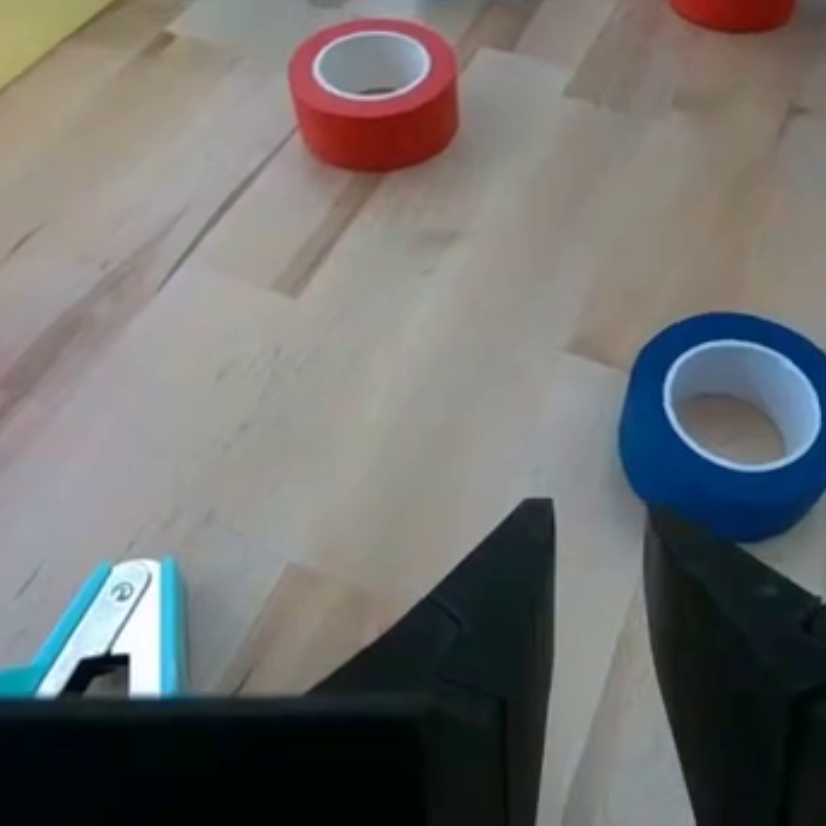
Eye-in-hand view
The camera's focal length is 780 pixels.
Q: Were this image turned on its side clockwise, would the red tape roll at <374, 66> be shown below or above the blue tape roll at <723, 355>?
A: above
Q: Suppose the red tape roll at <374, 66> and the blue tape roll at <723, 355> swapped positions. From the camera's view, which side of the red tape roll at <374, 66> would the blue tape roll at <723, 355> sit on, left or right?
A: left
